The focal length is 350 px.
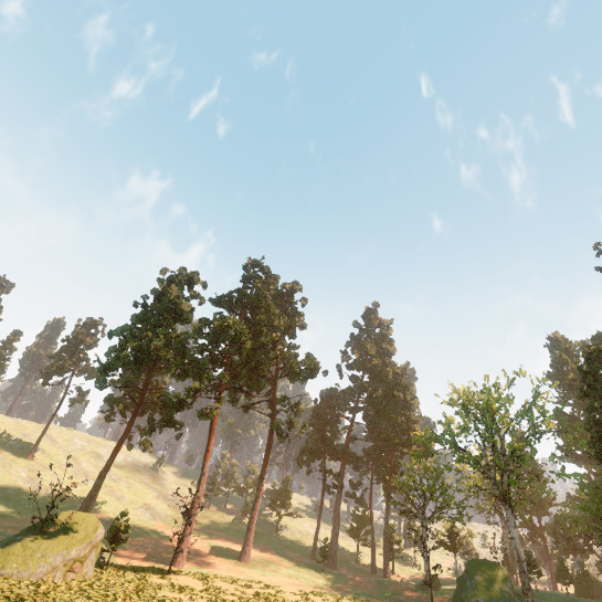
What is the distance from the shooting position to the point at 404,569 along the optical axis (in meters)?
59.1

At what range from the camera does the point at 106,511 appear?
48.9m

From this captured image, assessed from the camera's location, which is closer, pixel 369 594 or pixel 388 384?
pixel 369 594

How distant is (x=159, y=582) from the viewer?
2503 cm

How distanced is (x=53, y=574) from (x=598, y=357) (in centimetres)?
5102

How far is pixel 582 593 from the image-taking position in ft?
135

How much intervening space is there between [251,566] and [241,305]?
29.3 meters

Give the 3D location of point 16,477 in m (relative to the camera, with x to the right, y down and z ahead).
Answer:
(-38.95, 24.32, 50.84)

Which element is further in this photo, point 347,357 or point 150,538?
point 347,357

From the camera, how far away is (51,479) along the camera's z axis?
5390 cm

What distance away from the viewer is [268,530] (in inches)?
2361

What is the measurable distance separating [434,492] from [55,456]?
204 ft

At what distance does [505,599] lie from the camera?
3056 cm

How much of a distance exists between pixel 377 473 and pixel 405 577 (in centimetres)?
1399

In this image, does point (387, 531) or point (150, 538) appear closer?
point (150, 538)

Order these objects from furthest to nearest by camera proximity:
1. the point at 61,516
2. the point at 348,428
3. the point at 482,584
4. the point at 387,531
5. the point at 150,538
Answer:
1. the point at 348,428
2. the point at 387,531
3. the point at 150,538
4. the point at 482,584
5. the point at 61,516

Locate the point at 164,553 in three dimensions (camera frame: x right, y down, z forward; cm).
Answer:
(-1394, 2601, 3740)

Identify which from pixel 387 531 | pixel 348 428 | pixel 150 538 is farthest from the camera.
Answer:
pixel 348 428

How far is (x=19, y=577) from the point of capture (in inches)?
798

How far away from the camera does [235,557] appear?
134ft

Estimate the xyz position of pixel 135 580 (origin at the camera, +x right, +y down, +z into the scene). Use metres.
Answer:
(-10.80, 18.37, 24.04)

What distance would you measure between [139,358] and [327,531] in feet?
181

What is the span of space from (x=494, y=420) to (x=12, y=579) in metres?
42.8
